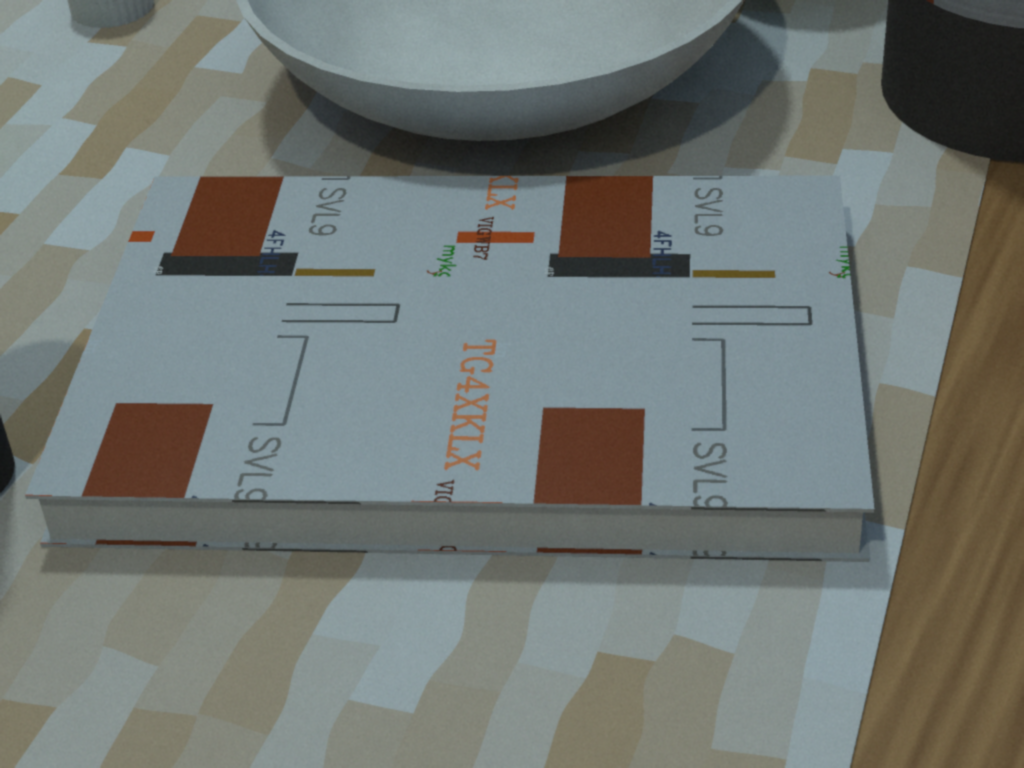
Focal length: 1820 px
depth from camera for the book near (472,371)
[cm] around 40.9 centimetres
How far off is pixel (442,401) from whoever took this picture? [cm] around 40.2 centimetres
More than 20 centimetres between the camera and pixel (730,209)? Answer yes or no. yes
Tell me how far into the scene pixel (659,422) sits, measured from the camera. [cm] around 39.3 centimetres
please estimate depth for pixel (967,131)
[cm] around 48.8 centimetres
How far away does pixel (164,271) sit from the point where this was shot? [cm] around 44.5 centimetres
